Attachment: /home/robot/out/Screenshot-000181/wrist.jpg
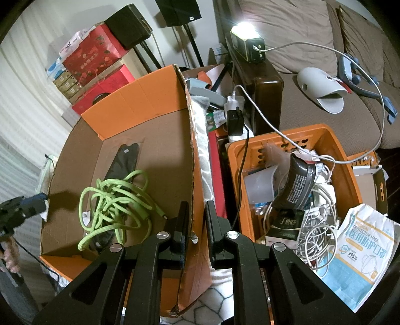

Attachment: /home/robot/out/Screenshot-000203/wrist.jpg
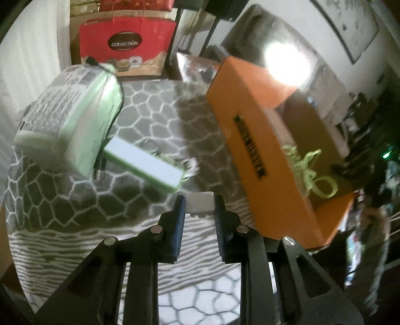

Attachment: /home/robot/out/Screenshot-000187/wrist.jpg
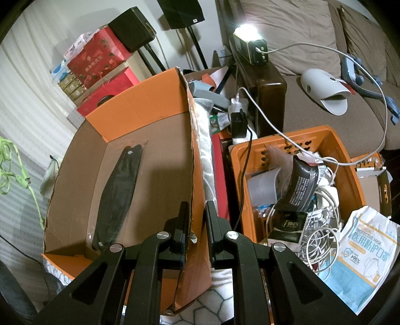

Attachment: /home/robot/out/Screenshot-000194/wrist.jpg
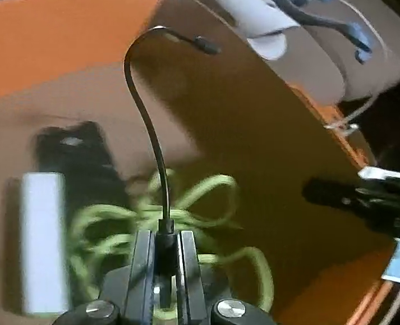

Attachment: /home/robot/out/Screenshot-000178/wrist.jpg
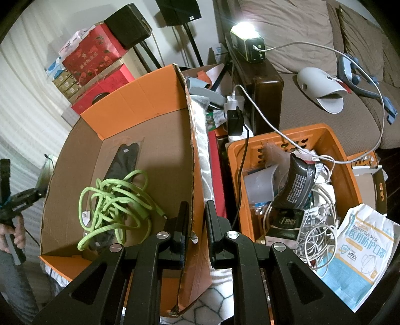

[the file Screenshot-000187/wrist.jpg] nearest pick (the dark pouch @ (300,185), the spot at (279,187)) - The dark pouch @ (300,185)
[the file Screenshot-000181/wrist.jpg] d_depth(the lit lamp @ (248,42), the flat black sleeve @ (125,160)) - 3.8cm
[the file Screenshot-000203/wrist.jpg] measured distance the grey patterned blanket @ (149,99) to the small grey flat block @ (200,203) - 19.7cm
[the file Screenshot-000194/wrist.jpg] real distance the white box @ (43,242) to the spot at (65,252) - 1.5cm
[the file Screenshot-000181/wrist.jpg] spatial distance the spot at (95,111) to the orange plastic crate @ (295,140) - 42.2cm
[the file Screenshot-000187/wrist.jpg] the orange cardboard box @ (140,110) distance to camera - 28.0cm
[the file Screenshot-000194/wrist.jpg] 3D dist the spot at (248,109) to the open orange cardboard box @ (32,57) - 19.2cm
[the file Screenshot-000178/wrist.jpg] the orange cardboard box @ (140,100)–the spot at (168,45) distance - 85.0cm
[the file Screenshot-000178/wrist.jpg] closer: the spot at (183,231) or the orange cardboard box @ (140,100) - The spot at (183,231)
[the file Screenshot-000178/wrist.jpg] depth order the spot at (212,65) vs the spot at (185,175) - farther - The spot at (212,65)
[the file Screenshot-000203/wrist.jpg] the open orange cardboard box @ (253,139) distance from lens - 18.4cm
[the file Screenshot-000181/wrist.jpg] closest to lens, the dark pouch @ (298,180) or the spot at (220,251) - The spot at (220,251)
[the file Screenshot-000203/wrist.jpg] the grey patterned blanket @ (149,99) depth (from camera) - 23.3cm
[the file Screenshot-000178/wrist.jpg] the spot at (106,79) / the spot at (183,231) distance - 67.9cm
